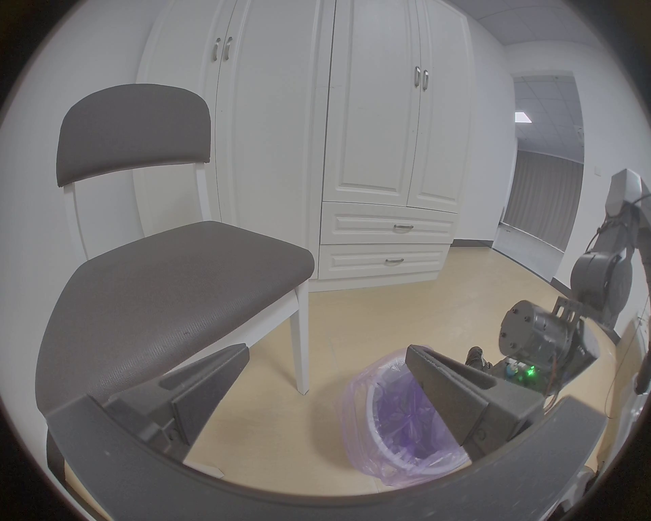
> Give the depth of the point at <456, 263> relative to the camera.
Approximately 129.0 cm.
> What's the distance to the point at <434, 278> from the camera position?
Approximately 102.7 cm.
> Along the viewing direction, how far away is the point at <359, 350>?
Approximately 58.7 cm.
> Tell me the distance from the camera to the point at <369, 177>.
Approximately 66.1 cm.
> Compare the point at <236, 214> with the point at <271, 128>: which one is closer to the camera?
The point at <271, 128>.
> Now find how far the point at <456, 263> is from the point at <359, 350>.
Approximately 126.4 cm.
